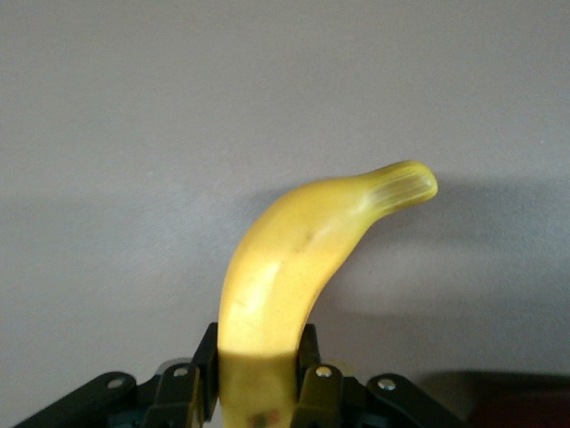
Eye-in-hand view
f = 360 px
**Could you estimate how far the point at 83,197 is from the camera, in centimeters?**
Looking through the camera, the point at 83,197 is about 20.6 cm away.

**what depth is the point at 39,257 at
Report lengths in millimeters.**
The depth of the point at 39,257 is 210 mm.

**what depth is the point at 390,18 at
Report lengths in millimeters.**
The point at 390,18 appears at a camera distance of 182 mm.

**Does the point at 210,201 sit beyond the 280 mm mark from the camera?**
no

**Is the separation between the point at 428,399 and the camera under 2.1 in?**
no

